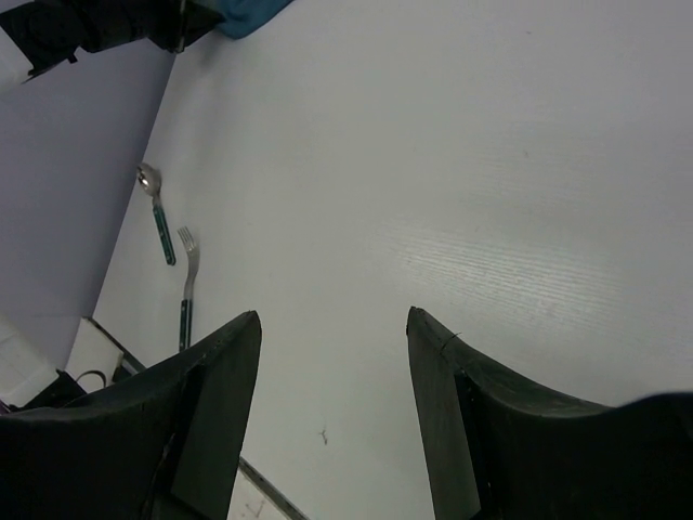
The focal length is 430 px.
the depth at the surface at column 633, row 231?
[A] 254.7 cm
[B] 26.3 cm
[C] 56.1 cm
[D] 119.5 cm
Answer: [B]
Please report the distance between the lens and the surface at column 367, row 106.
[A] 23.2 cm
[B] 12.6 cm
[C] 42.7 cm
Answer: [C]
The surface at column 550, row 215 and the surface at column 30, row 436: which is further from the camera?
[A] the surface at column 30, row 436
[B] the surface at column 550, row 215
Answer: [B]
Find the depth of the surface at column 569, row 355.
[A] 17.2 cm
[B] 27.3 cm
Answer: [B]
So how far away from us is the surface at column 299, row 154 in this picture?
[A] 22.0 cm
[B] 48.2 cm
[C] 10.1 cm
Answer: [B]
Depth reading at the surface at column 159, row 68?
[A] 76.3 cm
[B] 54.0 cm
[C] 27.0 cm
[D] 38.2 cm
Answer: [A]
